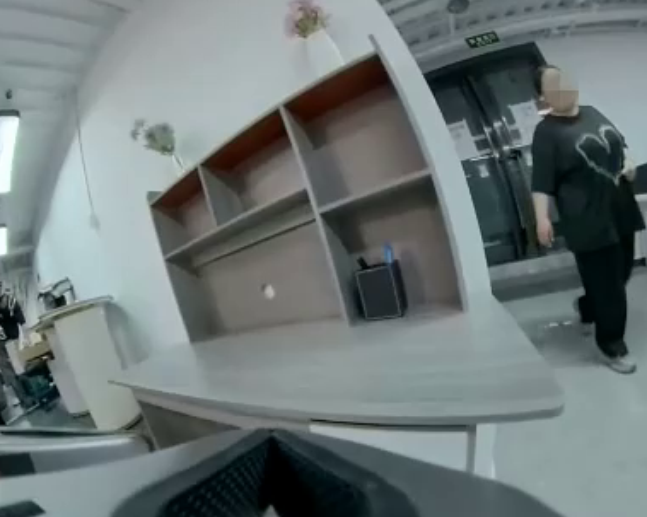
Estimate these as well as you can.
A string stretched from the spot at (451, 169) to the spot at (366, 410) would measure 15.2 inches.
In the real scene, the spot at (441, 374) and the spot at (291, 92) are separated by 21.3 inches, point to point.
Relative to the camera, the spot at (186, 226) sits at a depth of 24.4 inches.
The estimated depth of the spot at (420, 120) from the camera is 16.1 inches.
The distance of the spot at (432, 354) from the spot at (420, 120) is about 14.4 inches.
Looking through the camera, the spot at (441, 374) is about 7.6 inches away.
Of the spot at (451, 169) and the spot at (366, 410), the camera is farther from the spot at (451, 169).
